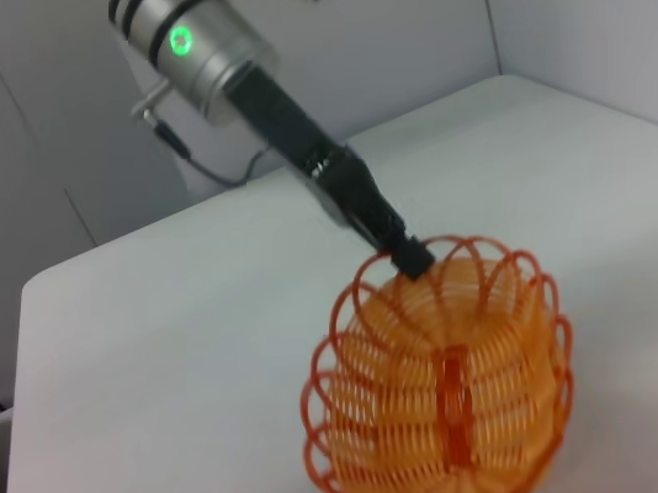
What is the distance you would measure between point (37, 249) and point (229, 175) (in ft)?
1.615

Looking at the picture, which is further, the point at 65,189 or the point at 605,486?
the point at 65,189

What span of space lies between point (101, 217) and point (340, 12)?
587mm

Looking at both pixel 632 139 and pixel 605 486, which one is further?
pixel 632 139

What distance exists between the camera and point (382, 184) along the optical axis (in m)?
0.782

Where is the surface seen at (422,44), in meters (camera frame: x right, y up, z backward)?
(0.111, 0.240, -0.892)

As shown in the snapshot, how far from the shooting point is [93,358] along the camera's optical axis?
0.666m

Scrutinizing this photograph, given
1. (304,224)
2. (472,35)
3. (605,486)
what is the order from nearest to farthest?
1. (605,486)
2. (304,224)
3. (472,35)

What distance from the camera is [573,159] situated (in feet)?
2.265

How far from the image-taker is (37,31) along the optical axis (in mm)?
1093

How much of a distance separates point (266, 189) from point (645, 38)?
42.4cm

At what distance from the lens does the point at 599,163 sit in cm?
67.0

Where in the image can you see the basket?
[442, 387]

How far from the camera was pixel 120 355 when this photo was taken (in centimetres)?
65.6

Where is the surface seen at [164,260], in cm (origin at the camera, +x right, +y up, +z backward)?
(-17.3, -1.5, -79.3)

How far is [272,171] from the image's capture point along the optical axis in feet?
2.968

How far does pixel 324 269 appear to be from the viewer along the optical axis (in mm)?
670

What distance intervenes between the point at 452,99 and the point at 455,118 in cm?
6.5
